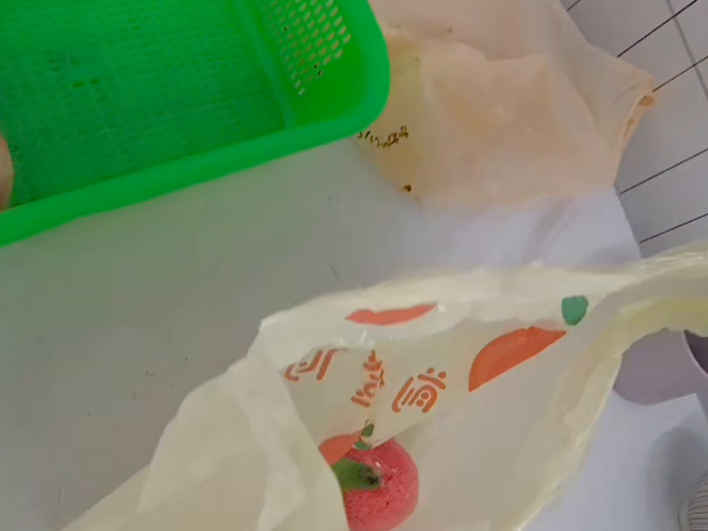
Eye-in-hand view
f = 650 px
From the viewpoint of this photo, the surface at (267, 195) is 20 in away.
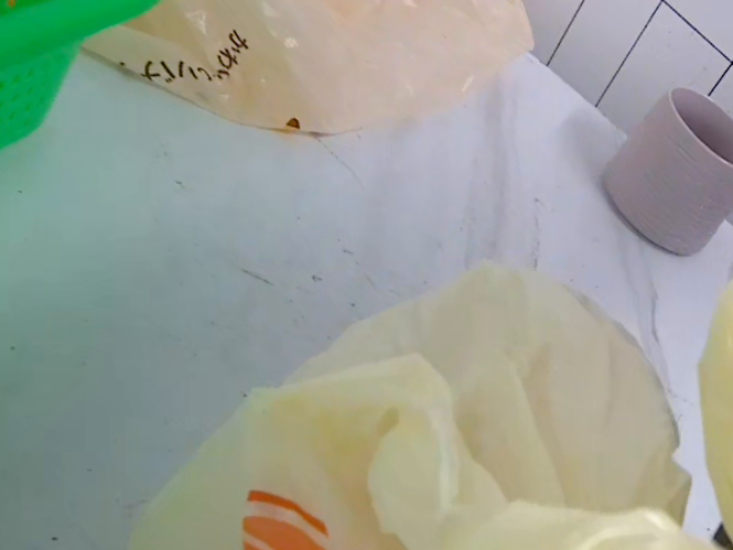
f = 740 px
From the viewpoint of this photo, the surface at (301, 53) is 18 in away.
